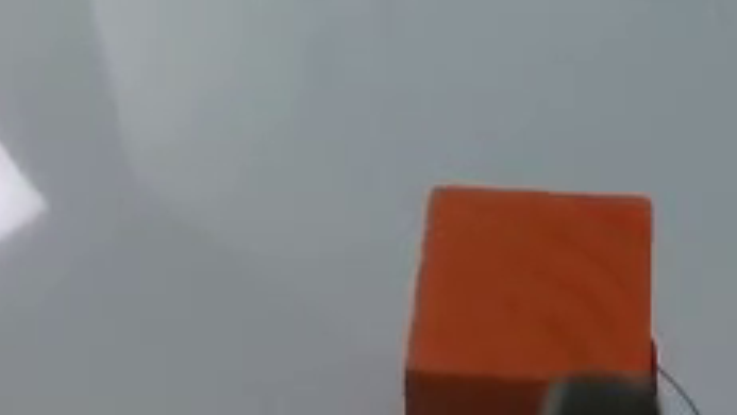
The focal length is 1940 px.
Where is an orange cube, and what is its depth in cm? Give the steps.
Location: (531, 288)
Edges: (409, 349), (649, 349)
Size in the image = 649 - 409 = 240 px
Physical size ~ 4.8 cm
Depth = focal length * physical size / size in the image = 1940 * 4.8 / 240 = 38.8 cm
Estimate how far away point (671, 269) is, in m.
0.534
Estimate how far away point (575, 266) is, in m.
0.403
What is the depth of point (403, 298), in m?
0.524
